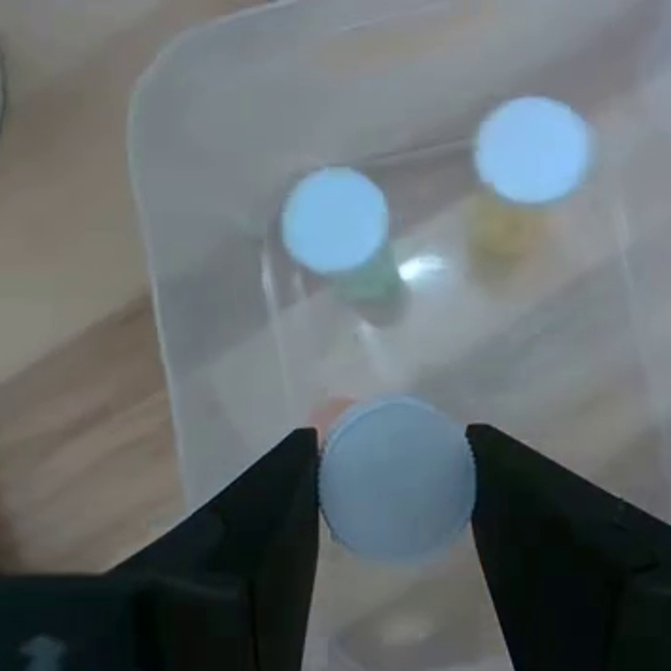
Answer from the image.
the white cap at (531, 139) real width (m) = 0.026
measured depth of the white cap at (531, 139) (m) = 0.142
